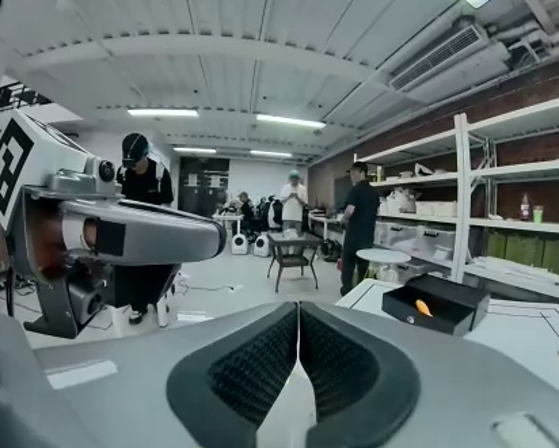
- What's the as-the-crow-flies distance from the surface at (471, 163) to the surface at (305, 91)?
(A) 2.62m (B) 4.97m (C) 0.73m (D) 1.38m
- (A)
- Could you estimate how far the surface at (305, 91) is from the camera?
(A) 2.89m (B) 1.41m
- (A)
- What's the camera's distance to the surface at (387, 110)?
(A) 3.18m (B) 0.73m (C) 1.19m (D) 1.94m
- (A)
